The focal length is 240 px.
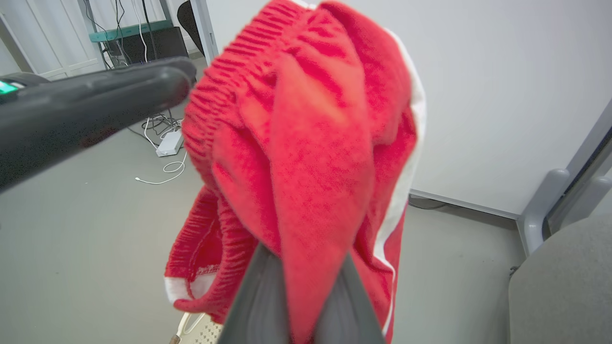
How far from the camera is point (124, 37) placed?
4.090ft

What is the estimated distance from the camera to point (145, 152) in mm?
1156

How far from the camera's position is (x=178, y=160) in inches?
42.12

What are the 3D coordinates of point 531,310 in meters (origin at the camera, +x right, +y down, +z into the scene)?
(0.348, 0.216, 0.334)

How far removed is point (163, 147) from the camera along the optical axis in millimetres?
1116

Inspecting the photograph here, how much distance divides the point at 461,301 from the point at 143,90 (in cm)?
69.4

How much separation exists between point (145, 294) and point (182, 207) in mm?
307

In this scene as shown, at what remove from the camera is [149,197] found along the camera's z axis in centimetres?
88.6

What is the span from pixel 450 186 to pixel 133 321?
889mm

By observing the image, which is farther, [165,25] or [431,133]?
[165,25]

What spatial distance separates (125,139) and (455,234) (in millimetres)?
1608

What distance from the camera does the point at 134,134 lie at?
1310 millimetres

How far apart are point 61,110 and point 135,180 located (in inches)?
42.95

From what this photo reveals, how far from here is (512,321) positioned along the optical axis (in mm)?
370

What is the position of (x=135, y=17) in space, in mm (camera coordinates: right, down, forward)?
(-967, -871, 1284)

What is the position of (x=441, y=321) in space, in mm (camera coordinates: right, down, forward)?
(299, 332, 493)

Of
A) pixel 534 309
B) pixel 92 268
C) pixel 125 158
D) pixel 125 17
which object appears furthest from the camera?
pixel 125 17

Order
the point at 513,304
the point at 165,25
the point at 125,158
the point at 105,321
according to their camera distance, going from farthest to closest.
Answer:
the point at 165,25, the point at 125,158, the point at 105,321, the point at 513,304

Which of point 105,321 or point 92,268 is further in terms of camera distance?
point 92,268

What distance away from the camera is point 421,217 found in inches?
28.57

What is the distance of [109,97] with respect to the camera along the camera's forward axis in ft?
0.29

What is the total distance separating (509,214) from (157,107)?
829 mm

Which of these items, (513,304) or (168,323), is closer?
(513,304)
